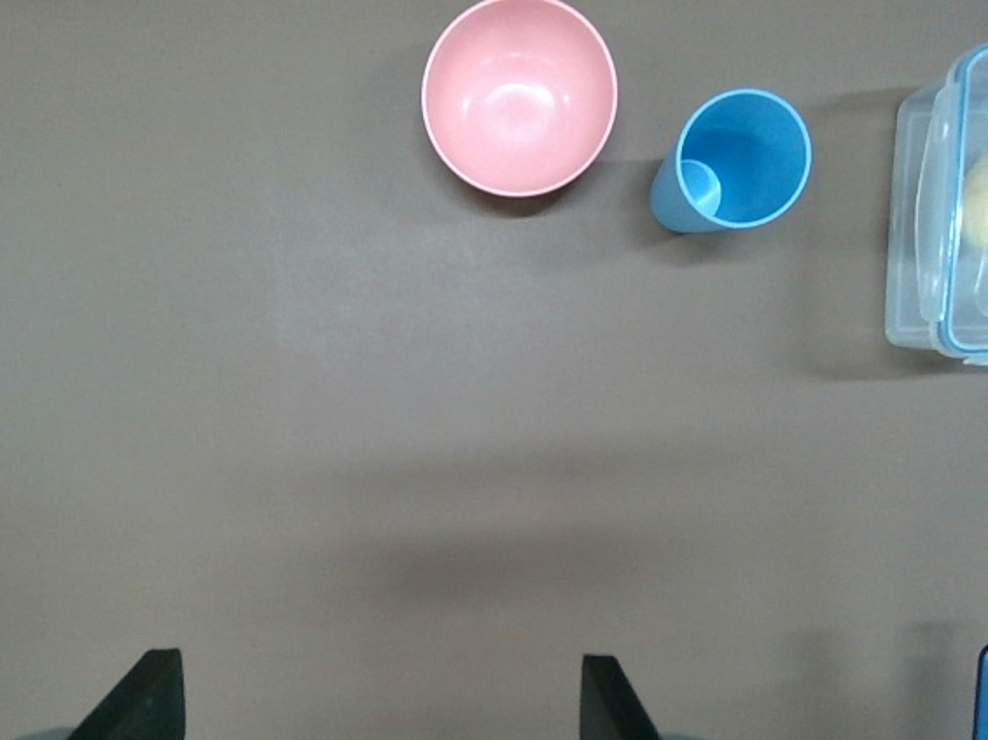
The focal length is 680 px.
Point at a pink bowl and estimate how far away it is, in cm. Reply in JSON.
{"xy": [520, 91], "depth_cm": 50.3}
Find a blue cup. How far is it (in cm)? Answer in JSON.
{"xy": [733, 174], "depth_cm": 49.5}
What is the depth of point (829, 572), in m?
0.552
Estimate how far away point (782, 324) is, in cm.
53.1
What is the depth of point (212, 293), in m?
0.541
